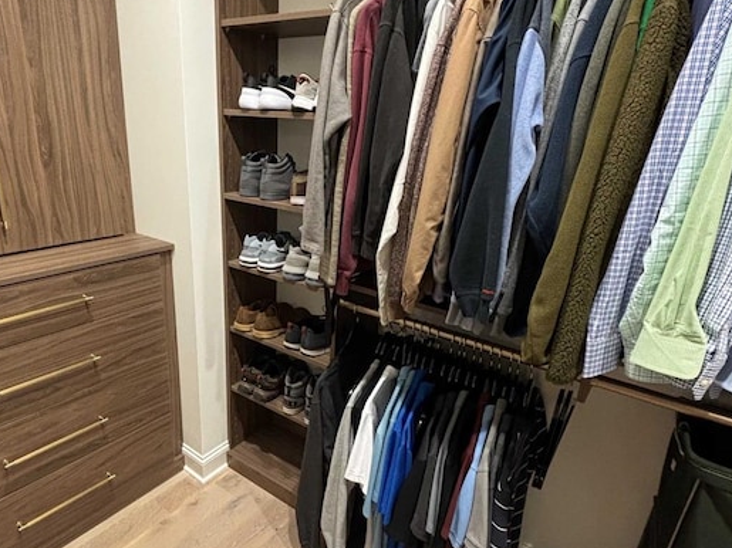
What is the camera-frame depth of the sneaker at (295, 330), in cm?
175.3
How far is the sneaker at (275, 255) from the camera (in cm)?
173.1
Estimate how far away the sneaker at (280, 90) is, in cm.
158.8
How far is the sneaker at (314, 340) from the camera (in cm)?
169.6
